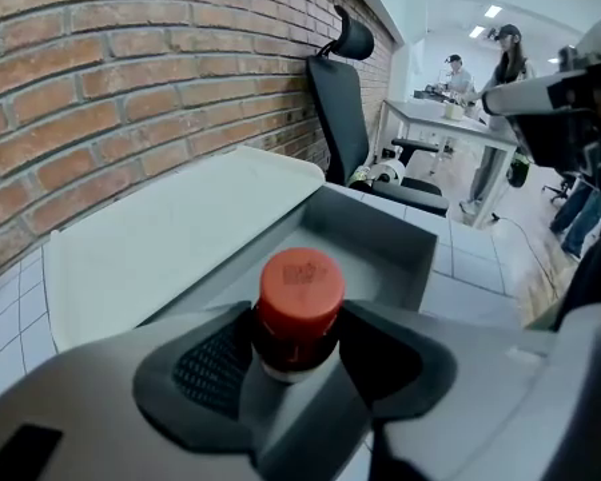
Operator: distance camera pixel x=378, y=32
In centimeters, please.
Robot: 103.5
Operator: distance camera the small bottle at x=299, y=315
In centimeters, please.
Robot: 7.9
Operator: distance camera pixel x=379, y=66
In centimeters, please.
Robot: 132.8
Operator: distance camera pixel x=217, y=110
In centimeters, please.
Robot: 39.7
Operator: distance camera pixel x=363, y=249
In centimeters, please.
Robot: 21.5
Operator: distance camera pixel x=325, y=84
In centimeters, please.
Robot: 54.1
